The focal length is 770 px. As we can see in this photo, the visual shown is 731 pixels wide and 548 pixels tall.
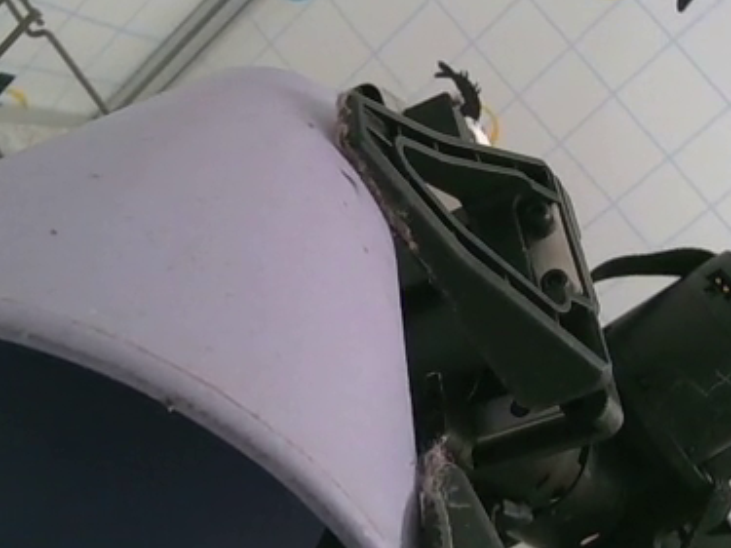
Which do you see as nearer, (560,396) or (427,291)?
(560,396)

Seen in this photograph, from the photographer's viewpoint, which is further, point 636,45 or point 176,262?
point 636,45

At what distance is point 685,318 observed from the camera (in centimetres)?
24.8

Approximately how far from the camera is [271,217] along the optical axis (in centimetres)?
10.8

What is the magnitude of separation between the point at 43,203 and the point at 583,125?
2.491 feet

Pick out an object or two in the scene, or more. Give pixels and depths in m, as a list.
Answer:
- cup wall (127, 223): 0.086 m

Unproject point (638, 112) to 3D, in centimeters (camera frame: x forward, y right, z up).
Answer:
(76.6, 28.0, 16.6)

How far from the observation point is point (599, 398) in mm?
185

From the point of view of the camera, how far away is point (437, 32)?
2.663ft

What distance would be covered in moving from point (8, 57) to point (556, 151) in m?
0.543

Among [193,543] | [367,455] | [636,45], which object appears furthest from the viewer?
[636,45]

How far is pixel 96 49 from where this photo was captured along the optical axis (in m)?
0.796

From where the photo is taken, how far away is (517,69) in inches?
31.25

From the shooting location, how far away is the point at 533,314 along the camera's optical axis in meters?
0.172

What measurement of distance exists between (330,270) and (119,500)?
65 mm

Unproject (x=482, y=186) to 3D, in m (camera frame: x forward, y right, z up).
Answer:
(0.200, 0.031, 0.023)

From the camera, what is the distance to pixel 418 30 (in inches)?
32.15

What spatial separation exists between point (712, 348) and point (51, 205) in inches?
8.49
